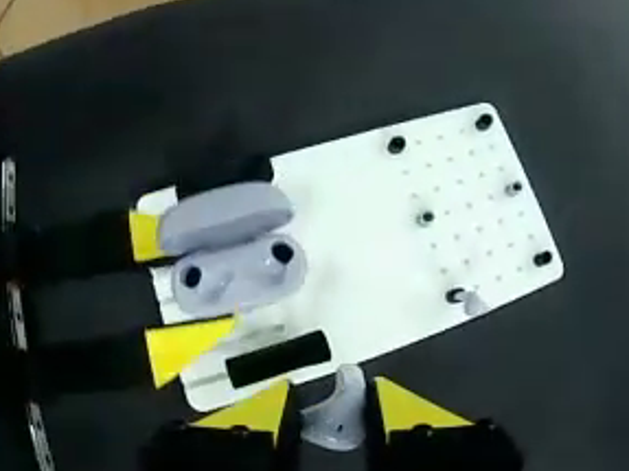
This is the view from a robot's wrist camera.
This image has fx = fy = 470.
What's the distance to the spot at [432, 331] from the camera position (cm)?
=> 31.4 cm
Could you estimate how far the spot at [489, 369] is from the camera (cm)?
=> 31.5 cm
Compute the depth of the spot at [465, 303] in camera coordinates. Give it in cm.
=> 29.3 cm
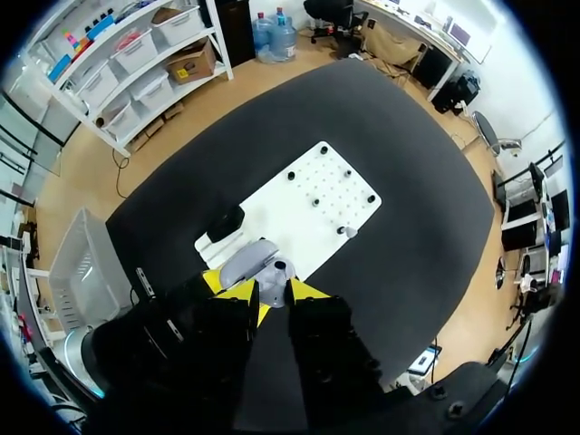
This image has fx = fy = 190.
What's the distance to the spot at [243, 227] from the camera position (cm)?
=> 30.1 cm
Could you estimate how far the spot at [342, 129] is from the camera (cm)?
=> 35.1 cm
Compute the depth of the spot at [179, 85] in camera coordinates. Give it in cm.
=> 118.7 cm
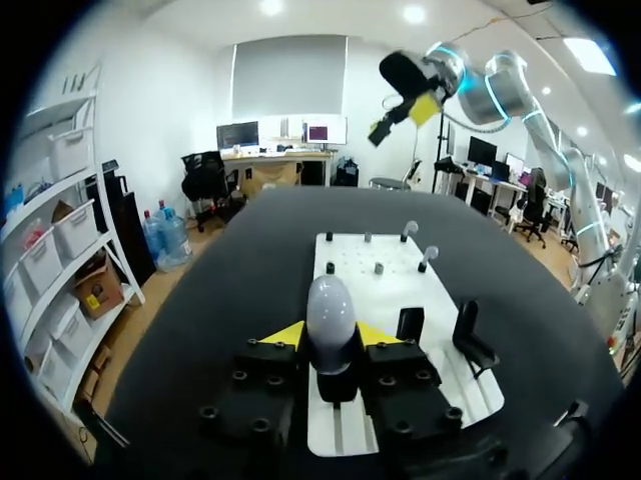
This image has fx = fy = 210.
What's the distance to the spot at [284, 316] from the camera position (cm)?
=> 20.2 cm
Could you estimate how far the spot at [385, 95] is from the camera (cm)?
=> 221.8 cm
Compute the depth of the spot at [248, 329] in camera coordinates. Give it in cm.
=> 18.3 cm
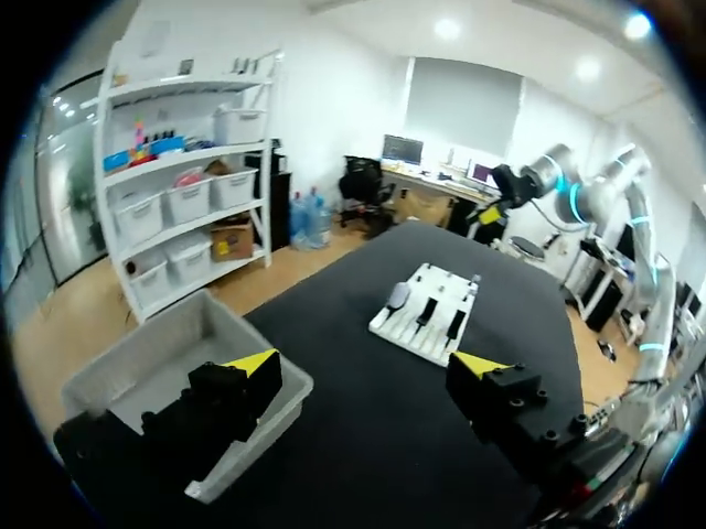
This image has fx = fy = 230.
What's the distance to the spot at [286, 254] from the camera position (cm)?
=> 206.8 cm
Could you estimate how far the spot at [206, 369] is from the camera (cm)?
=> 6.7 cm
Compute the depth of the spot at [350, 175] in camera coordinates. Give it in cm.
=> 221.2 cm
